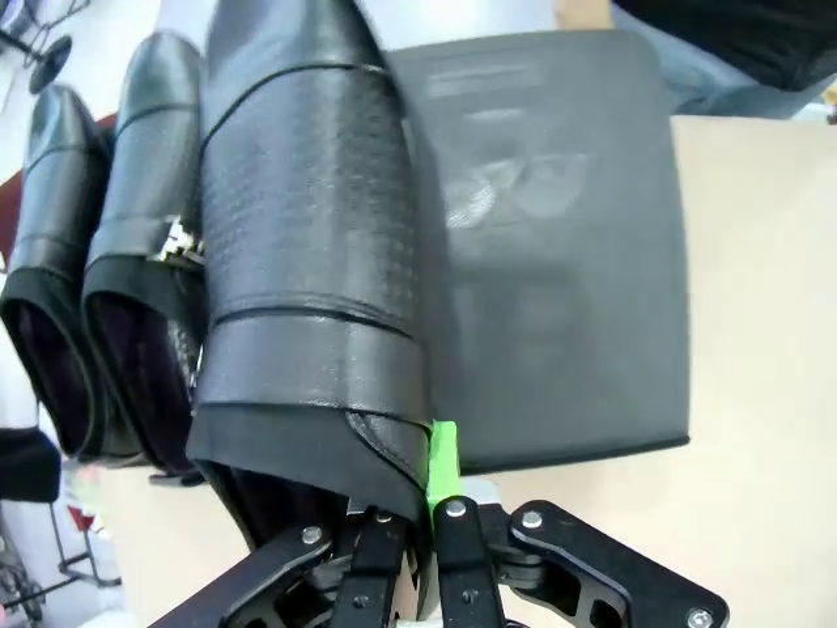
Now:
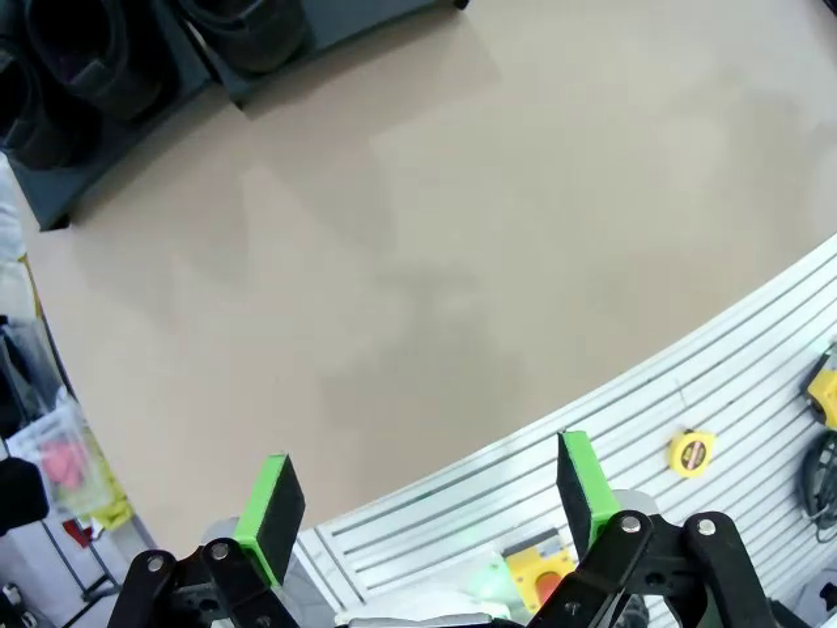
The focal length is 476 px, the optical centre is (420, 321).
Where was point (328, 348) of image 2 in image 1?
out of view
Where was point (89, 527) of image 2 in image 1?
[91, 517]
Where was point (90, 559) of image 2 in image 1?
[81, 540]
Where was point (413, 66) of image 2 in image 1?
[583, 464]
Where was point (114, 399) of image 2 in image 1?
[157, 605]
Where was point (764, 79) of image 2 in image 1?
out of view
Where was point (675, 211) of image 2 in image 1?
out of view
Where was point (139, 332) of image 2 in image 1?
[197, 577]
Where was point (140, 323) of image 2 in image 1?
[200, 571]
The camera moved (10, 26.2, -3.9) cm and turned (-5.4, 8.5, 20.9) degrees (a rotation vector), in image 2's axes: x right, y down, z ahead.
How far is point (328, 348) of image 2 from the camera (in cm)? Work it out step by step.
Match in image 1: out of view, so can't triangulate
Depth ≈ 39.8 cm
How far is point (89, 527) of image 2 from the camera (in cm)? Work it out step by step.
Match in image 1: (91, 517)
Lens distortion: too large to triangulate
Depth ≈ 117.3 cm
